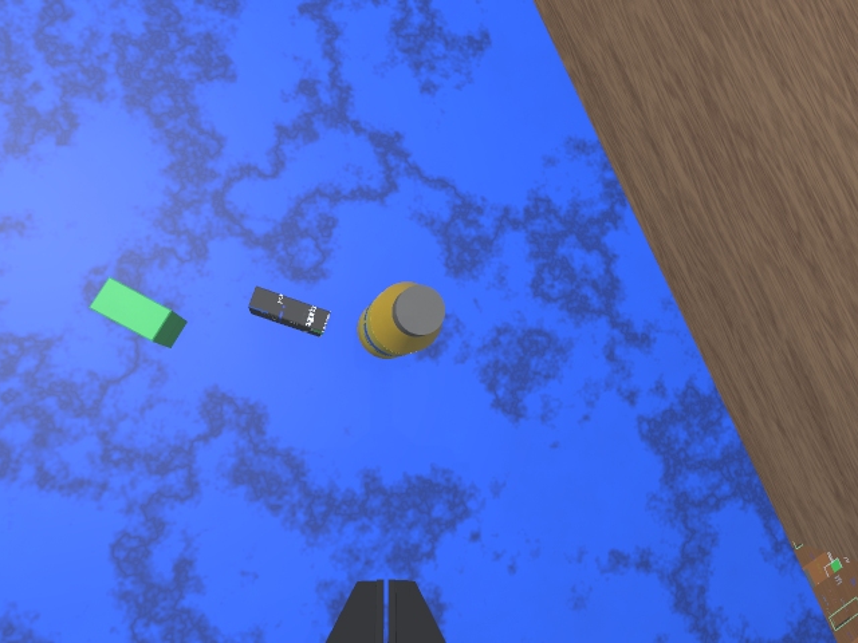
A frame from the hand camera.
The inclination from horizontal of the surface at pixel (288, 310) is 1°.
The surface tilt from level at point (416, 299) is 0°.
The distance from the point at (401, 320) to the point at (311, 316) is 8.9 cm.
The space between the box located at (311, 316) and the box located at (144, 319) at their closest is 4.5 cm.
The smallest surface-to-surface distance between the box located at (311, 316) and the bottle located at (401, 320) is 2.4 cm.
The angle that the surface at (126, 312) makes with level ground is 0°.
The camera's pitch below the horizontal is 74°.
